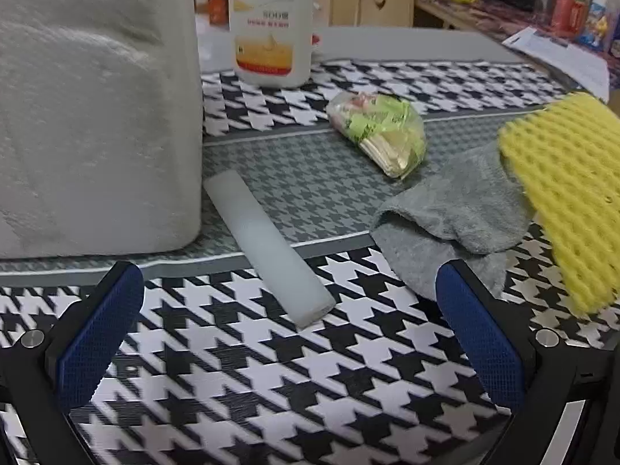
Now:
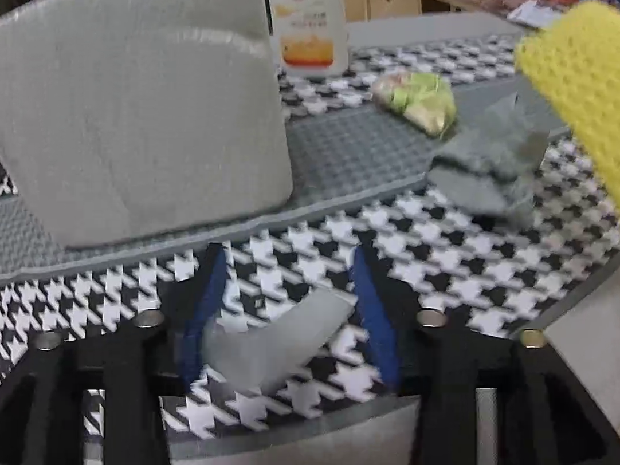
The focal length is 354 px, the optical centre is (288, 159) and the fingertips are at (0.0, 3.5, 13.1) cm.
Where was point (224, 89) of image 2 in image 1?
[102, 105]
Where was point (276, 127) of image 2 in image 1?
[172, 155]
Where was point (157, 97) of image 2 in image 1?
[26, 107]
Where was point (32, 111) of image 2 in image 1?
out of view
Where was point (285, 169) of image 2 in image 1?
[188, 205]
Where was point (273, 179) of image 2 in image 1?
[169, 217]
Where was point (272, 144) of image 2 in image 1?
[167, 176]
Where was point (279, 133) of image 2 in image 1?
[178, 163]
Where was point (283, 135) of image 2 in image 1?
[186, 163]
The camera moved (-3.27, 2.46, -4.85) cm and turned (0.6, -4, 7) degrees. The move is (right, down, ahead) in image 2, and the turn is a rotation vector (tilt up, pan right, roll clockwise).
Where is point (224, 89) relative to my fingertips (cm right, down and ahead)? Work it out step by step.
In image 1: (102, 105)
Lens distortion: too large to triangulate
Depth by eye ≈ 17.3 cm
Right of the camera ≈ -3.2 cm
Down from the camera ≈ -3.6 cm
Offset = (right, down, depth) − fingertips = (-3.2, -3.6, 17.3) − (0.0, 3.5, 13.1) = (-3.2, -7.1, 4.2) cm
Between the fingers? no
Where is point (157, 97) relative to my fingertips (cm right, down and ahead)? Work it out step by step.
In image 1: (26, 107)
Lens distortion: too large to triangulate
Depth by eye ≈ 16.7 cm
Right of the camera ≈ -6.6 cm
Down from the camera ≈ -3.1 cm
Offset = (right, down, depth) − fingertips = (-6.6, -3.1, 16.7) − (0.0, 3.5, 13.1) = (-6.6, -6.6, 3.6) cm
Between the fingers? no
